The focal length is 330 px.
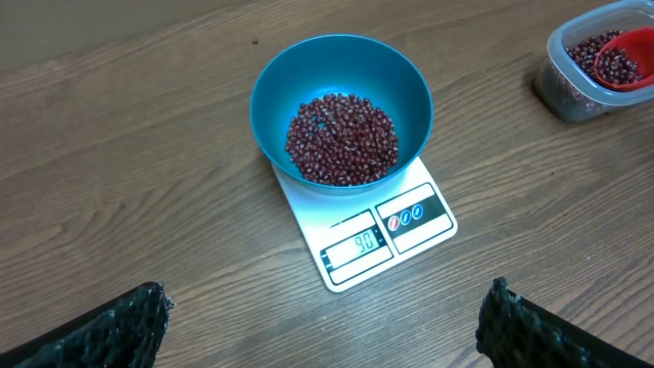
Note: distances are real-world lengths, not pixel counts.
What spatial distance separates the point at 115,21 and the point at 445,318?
0.553 meters

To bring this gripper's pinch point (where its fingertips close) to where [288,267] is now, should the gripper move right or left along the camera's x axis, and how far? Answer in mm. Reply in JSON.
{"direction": "left", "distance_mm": 41}

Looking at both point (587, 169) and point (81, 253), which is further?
point (587, 169)

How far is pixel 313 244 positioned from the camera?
13.30 inches

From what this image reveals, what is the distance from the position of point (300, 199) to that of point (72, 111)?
0.329 m

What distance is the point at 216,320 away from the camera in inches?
12.89

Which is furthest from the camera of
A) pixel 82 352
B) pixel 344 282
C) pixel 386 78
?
pixel 386 78

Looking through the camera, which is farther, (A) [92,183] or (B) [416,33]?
(B) [416,33]

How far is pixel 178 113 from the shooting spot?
422 millimetres

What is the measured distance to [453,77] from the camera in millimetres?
441

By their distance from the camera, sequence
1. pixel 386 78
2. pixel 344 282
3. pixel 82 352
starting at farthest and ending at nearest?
pixel 386 78
pixel 344 282
pixel 82 352

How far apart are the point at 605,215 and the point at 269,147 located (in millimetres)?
377

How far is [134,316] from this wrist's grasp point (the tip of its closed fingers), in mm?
49

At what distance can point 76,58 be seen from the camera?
457 millimetres

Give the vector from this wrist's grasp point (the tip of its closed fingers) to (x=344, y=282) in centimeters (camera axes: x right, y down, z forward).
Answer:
(1.7, 6.3, 23.2)

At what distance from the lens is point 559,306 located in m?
0.333

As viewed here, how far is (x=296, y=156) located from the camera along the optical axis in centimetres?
34.6

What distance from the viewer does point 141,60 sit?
1.494ft

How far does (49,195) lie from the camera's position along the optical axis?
14.92 inches

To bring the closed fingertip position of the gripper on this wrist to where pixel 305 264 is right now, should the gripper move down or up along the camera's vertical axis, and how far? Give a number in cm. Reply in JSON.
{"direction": "down", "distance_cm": 4.9}

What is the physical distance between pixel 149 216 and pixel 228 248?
10.0 centimetres

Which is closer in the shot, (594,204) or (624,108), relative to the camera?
(594,204)

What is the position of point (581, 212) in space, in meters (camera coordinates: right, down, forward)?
(0.285, 0.031, 0.369)

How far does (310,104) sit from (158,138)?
0.195 m

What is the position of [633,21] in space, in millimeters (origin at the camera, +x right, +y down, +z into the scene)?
(374, -200, 405)

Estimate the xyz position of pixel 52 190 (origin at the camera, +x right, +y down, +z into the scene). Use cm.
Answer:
(-32.1, 0.7, 38.2)

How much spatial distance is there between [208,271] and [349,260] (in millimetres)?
148
